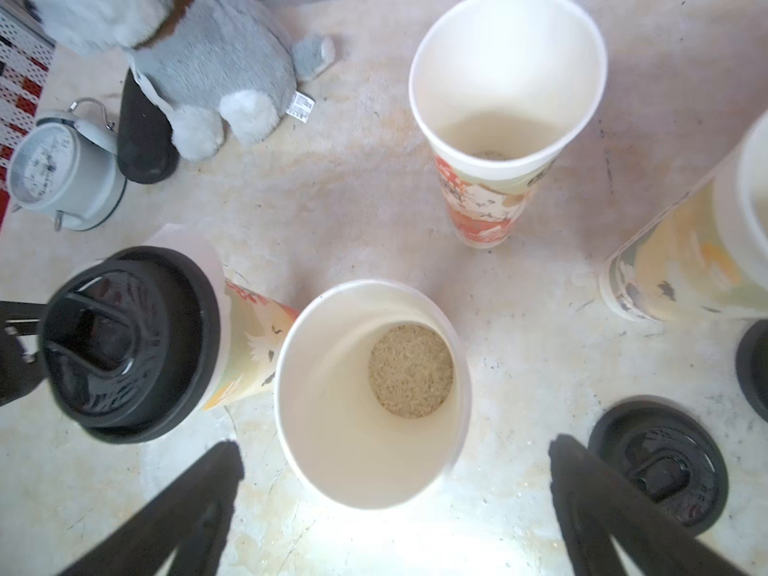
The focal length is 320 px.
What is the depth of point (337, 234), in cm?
34.4
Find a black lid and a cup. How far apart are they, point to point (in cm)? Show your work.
Black lid: at (649, 440), depth: about 24.0 cm
Cup: at (508, 68), depth: about 19.0 cm
Difference in the image plane: about 25.9 cm
Depth difference = 24.0 - 19.0 = 5.0 cm
Straight-line distance = sqrt(difference in the image plane^2 + depth difference^2) = sqrt(25.9^2 + 5.0^2) = 26.4 cm
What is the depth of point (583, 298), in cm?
28.4
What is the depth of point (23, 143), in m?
0.390
